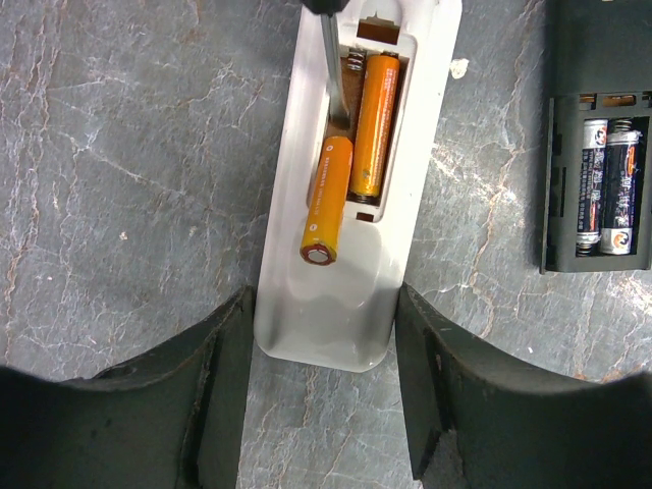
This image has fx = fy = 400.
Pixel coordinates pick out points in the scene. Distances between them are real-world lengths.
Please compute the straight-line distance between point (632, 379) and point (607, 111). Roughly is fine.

approx. 12 cm

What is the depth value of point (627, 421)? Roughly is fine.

approx. 4 cm

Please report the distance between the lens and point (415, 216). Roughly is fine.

approx. 13 cm

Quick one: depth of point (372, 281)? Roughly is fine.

approx. 13 cm

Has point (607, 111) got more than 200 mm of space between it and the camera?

no

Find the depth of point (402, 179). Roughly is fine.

approx. 13 cm

